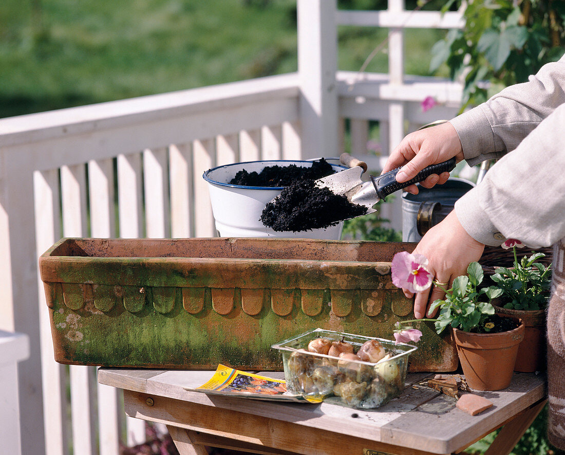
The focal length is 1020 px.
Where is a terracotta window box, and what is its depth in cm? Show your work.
Position in the image: (220, 300)
Endpoints: (48, 300), (449, 337)
Span in the image = sqrt((449 - 48)^2 + (337 - 300)^2) = 403 px
True span: about 61.3 cm
Distance from the camera = focal length * true span / span in the image = 1020 * 61.3 / 403 = 155.2 cm
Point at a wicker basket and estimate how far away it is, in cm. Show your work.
Position in the image: (508, 257)
Endpoints: (479, 261), (552, 252)
Span in the image = sqrt((552 - 479)^2 + (261 - 252)^2) = 74 px
True span: about 12.7 cm
Distance from the camera = focal length * true span / span in the image = 1020 * 12.7 / 74 = 175.1 cm
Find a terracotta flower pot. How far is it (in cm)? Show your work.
Position in the image: (488, 357)
Endpoints: (463, 370), (523, 339)
Span in the image = sqrt((523 - 463)^2 + (370 - 339)^2) = 68 px
True span: about 9.7 cm
Distance from the camera = focal length * true span / span in the image = 1020 * 9.7 / 68 = 145.5 cm
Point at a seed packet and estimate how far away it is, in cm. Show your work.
Position in the image: (248, 387)
Endpoints: (185, 387), (321, 398)
Span in the image = sqrt((321 - 185)^2 + (398 - 387)^2) = 136 px
True span: about 19.7 cm
Distance from the camera = focal length * true span / span in the image = 1020 * 19.7 / 136 = 147.8 cm
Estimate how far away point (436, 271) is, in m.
1.459
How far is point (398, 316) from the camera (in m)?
1.500
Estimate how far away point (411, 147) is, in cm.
170.9
